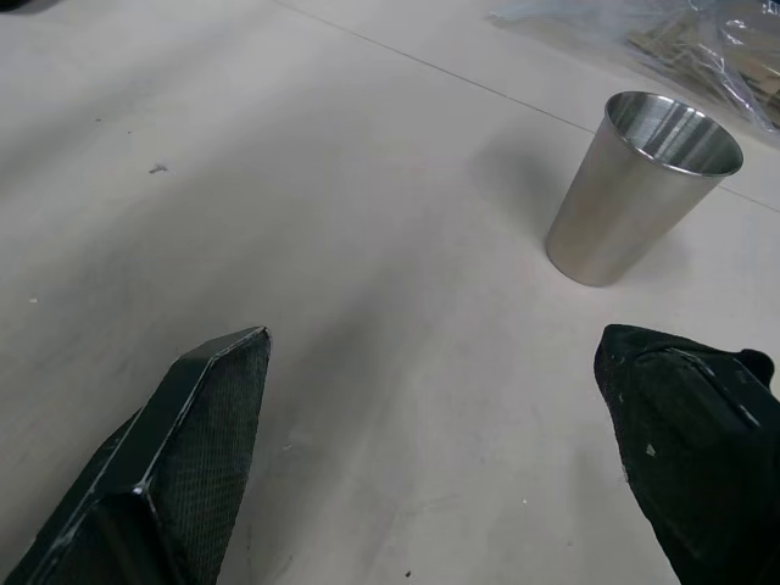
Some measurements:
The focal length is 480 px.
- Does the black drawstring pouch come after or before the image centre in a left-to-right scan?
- After.
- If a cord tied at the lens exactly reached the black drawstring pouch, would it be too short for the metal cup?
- Yes.
